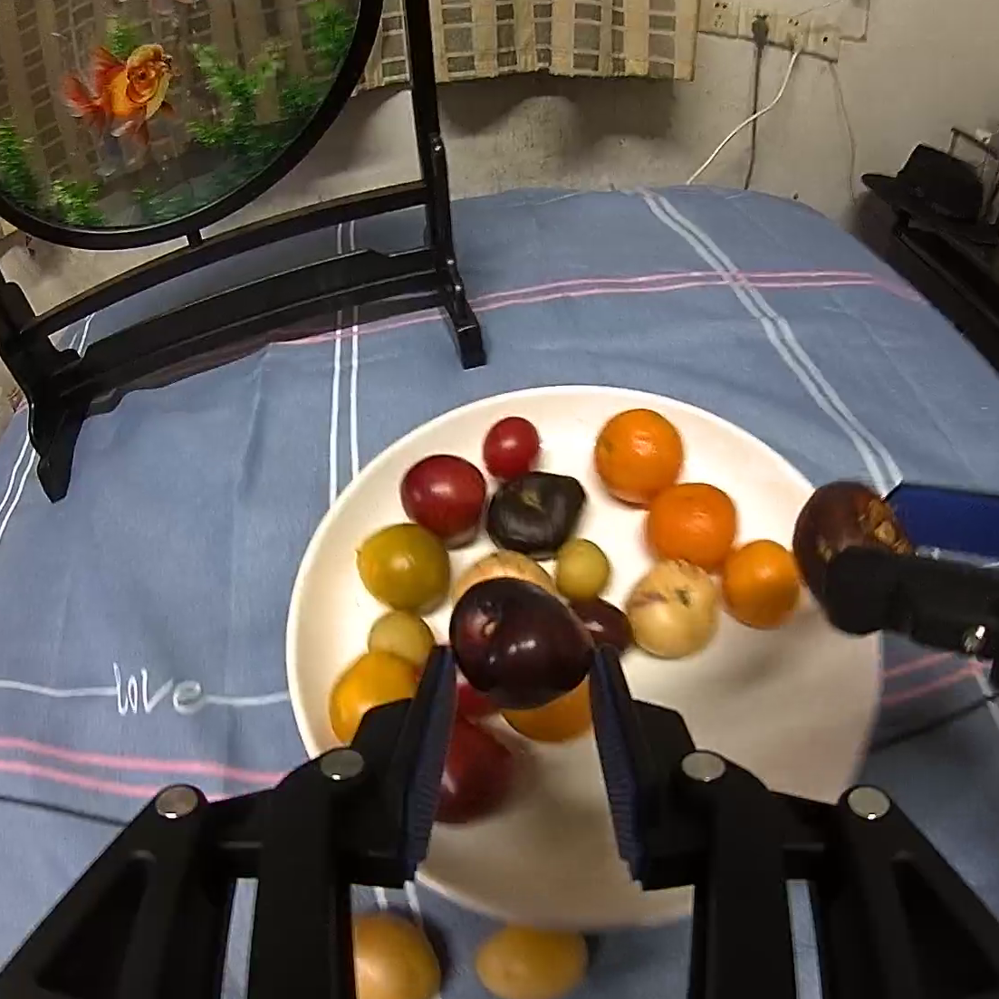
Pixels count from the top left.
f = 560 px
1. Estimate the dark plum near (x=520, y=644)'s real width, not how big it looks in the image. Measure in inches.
About 1.1in across.
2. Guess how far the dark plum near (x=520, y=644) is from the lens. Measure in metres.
Roughly 0.111m from the viewpoint.
